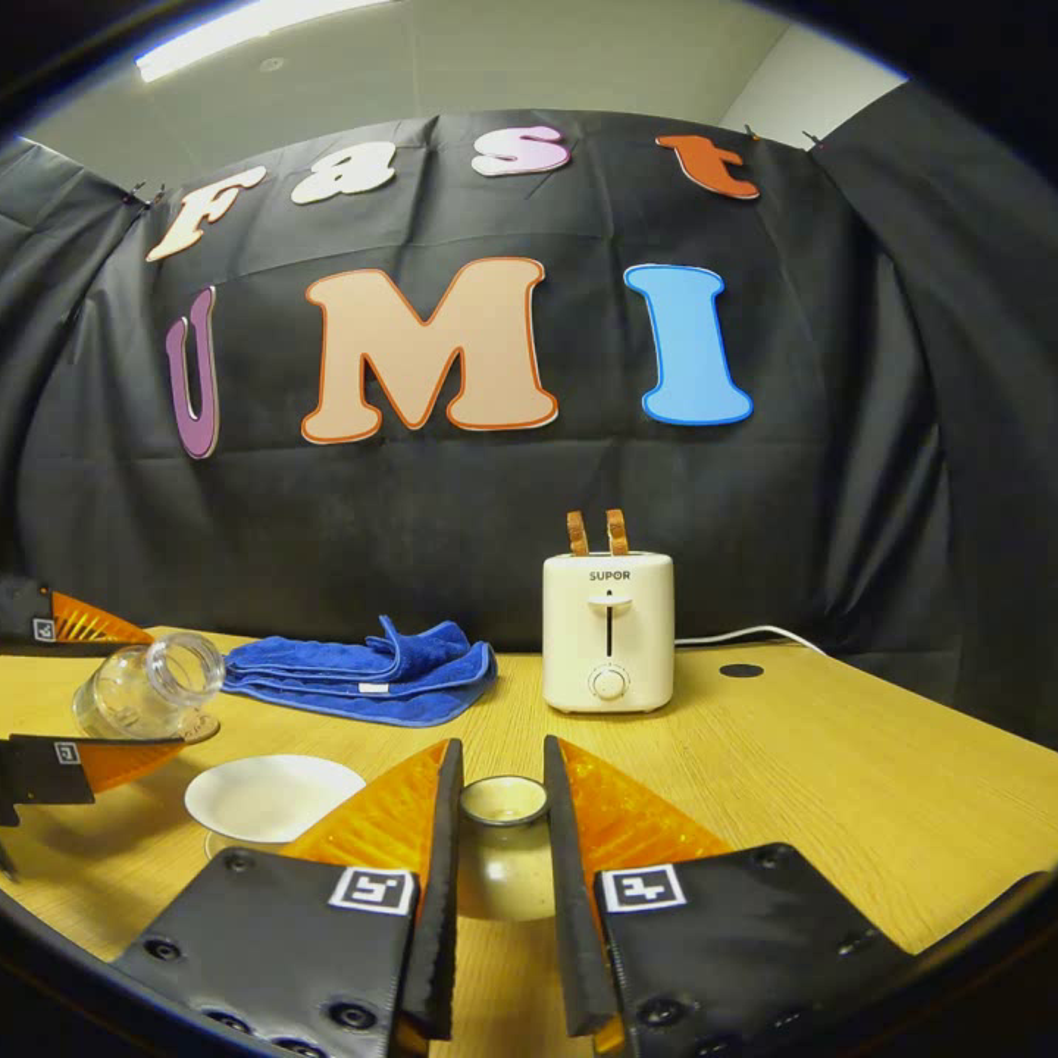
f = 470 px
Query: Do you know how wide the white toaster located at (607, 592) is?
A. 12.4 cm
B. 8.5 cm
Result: A
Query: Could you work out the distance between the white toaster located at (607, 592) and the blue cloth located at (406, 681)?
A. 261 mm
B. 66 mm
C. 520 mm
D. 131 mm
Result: A
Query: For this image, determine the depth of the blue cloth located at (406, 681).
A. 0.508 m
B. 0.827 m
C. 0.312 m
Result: A
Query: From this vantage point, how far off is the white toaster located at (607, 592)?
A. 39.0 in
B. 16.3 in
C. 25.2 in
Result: B
